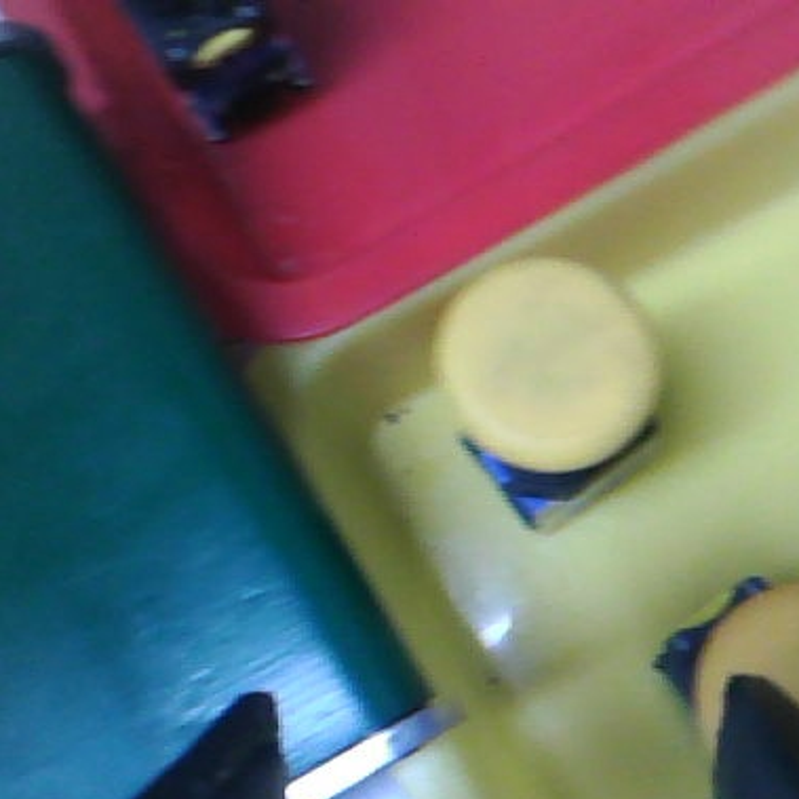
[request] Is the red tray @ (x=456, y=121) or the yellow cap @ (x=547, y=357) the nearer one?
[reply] The yellow cap is the nearer one.
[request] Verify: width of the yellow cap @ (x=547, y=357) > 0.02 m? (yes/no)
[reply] Yes.
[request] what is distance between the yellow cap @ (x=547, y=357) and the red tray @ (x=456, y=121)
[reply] Best guess: 11.8 cm.
